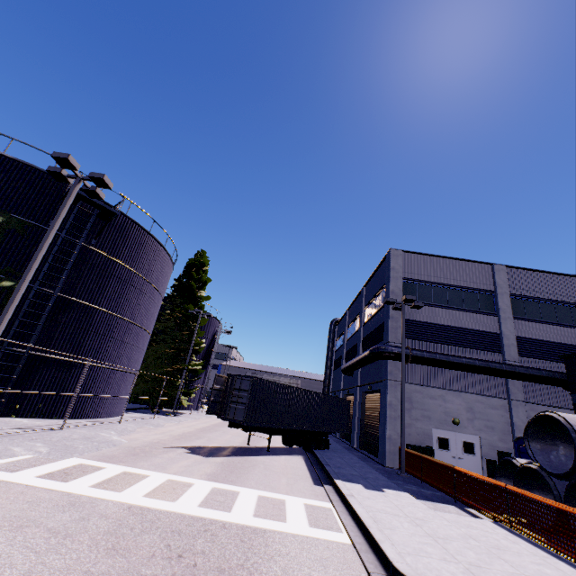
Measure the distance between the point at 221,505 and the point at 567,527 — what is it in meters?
8.65

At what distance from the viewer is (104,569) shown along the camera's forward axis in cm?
428

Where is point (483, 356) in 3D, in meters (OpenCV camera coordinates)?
(13.59, 4.78, 20.00)

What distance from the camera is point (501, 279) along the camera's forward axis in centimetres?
2202

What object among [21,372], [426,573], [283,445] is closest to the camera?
[426,573]

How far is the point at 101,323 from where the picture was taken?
17203 millimetres

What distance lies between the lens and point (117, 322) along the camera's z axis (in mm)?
18250

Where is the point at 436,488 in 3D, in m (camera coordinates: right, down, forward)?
(6.66, 9.01, 12.95)

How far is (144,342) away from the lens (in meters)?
22.0

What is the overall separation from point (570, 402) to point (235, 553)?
2405 centimetres

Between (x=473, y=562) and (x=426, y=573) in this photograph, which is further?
(x=473, y=562)

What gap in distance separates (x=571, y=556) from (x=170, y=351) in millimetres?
28779

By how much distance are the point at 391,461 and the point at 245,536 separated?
14.4 metres

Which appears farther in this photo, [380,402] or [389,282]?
[389,282]

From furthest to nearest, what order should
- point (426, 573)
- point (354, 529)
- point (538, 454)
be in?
point (538, 454), point (354, 529), point (426, 573)

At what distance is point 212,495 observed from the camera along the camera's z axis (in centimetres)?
809

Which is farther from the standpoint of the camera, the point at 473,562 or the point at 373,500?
the point at 373,500

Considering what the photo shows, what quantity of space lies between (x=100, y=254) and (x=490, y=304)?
88.6ft

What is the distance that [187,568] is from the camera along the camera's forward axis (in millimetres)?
4633

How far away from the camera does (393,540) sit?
20.9 feet

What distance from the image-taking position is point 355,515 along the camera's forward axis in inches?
311

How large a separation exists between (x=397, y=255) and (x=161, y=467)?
792 inches

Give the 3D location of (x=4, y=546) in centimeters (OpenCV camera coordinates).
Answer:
(-433, 396, 441)
